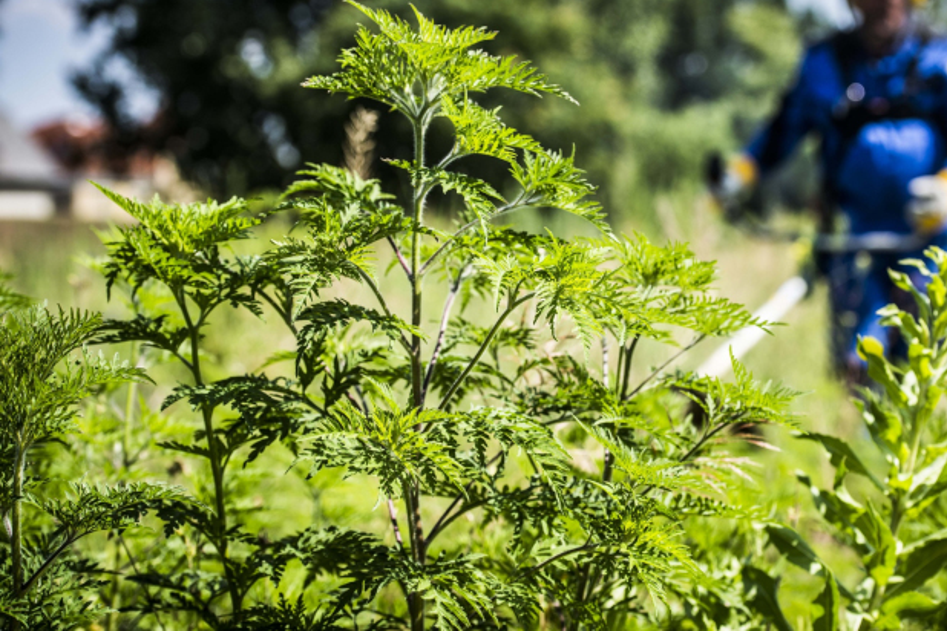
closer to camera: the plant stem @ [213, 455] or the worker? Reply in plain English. The plant stem is nearer.
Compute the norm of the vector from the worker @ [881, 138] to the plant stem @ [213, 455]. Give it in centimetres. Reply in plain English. I get 211 cm.
